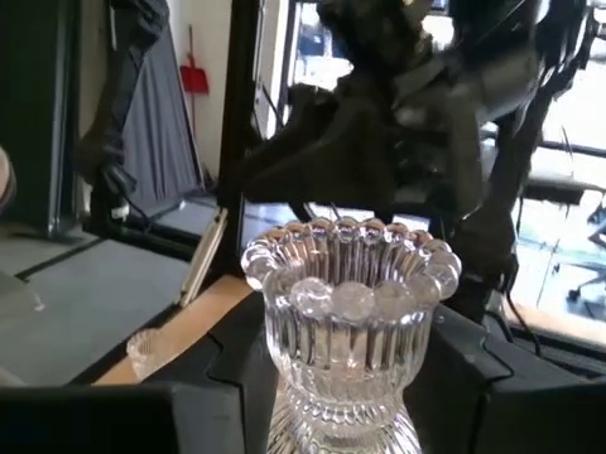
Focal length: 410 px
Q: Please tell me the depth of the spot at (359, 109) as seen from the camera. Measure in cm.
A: Roughly 20.9 centimetres.
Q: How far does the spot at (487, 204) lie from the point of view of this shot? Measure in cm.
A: I'd say 51.1 centimetres.
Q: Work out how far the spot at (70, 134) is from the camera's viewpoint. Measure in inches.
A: Estimated at 94.6 inches.
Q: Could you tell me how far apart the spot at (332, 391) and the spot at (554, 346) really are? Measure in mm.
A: 606 millimetres
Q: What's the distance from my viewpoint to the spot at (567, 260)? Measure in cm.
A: 307.0 centimetres from the camera.
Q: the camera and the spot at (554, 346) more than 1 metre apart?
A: No.
